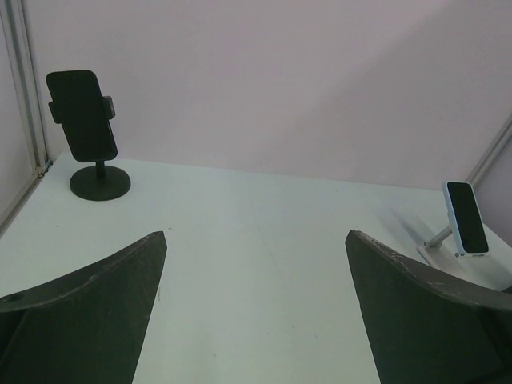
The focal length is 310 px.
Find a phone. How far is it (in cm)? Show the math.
Position in the image: (77, 107)
Edge pixels: (67, 71), (93, 161)
Size in pixels = √((93 - 67)² + (161 - 71)²) = 94 px
Real size ≈ 14.7 cm
Distance from the camera = focal length × real size / size in pixels = 310 × 14.7 / 94 = 48.5 cm
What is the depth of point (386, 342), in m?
0.10
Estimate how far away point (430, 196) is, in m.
0.93
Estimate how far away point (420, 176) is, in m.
0.94
